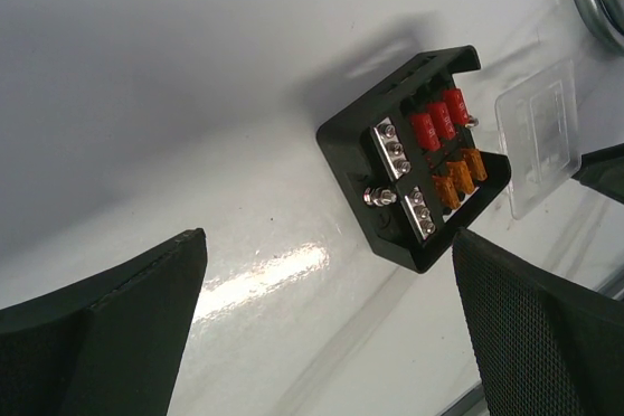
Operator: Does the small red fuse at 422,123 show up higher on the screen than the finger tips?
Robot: Yes.
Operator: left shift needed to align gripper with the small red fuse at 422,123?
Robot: No.
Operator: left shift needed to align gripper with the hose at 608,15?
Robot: No.
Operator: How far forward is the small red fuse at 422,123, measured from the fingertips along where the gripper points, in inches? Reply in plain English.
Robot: About 2.8 inches, forward only.
